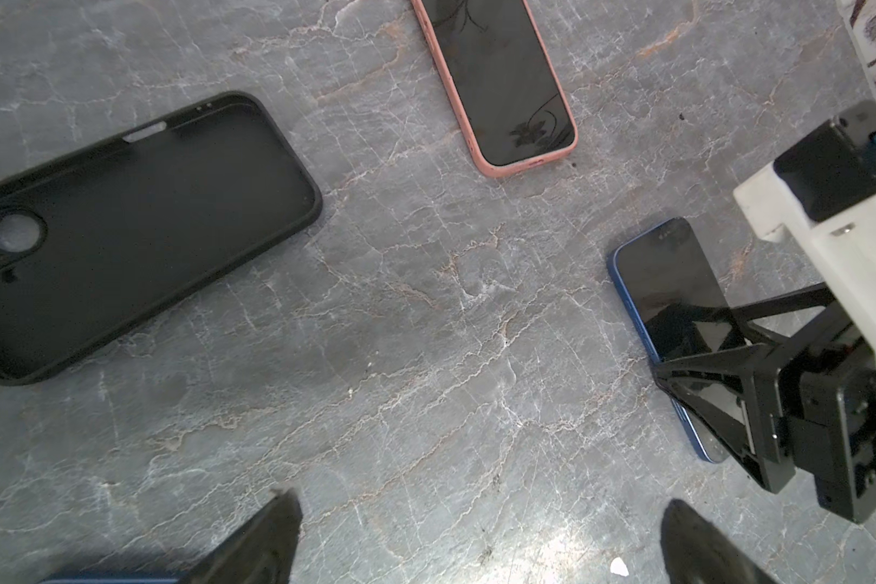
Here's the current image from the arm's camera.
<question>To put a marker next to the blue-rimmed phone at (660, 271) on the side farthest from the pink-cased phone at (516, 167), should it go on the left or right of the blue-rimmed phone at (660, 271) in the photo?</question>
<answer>right</answer>
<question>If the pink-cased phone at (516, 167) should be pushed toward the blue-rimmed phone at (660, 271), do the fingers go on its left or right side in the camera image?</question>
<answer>left</answer>
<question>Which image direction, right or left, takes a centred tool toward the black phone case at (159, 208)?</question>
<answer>left</answer>
